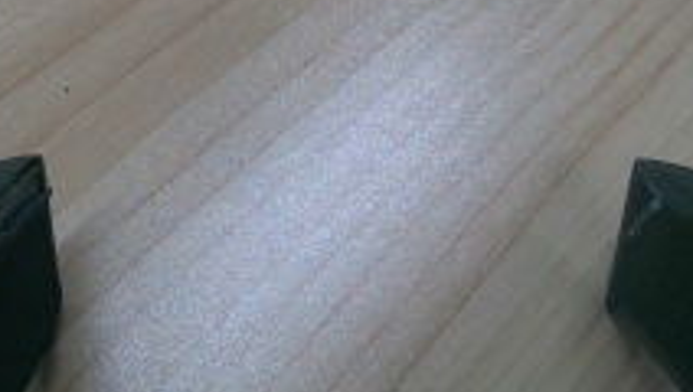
Question: What distance is the spot at pixel (560, 47) from the camera at?
Answer: about 12.7 cm

Question: From the camera, how far is the spot at pixel (37, 148)?
Answer: about 11.0 cm

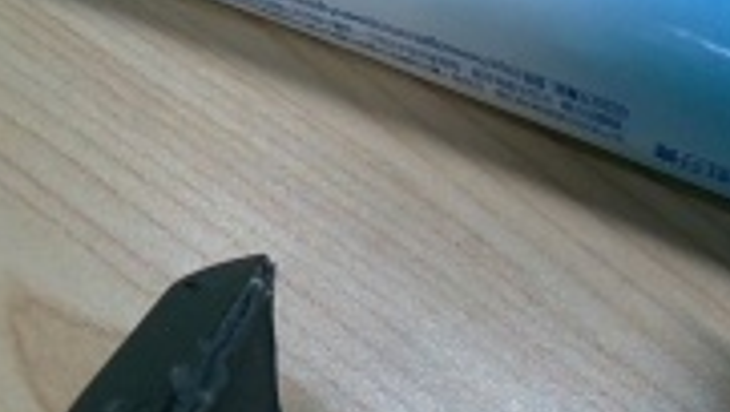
Question: What distance is the spot at pixel (635, 284) from the camera at?
Answer: about 11.4 cm

Question: From the camera, how far is the spot at pixel (530, 272)?
Answer: about 11.7 cm

